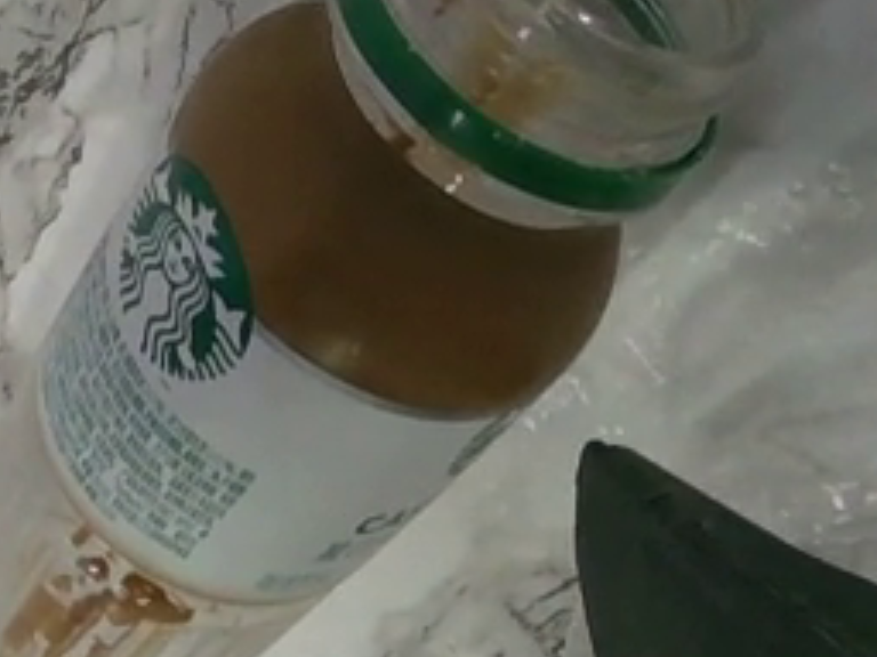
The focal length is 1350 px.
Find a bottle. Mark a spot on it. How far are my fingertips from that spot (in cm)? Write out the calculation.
Where the fingertips would meet: at (194, 483), depth ~ 14.9 cm
Bottle: at (361, 261), depth ~ 12.8 cm
Forward = object depth - fingertip depth = 12.8 - 14.9 = -2.1 cm
Right of the fingertips ~ 1.7 cm
Down from the fingertips ~ -2.4 cm
Distance = sqrt(forward**2 + right**2 + down**2) = sqrt((-2.1)**2 + 1.7**2 + (-2.4)**2) = 3.6 cm
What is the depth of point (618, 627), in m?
0.133
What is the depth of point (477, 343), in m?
0.132
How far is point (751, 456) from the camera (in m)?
0.183
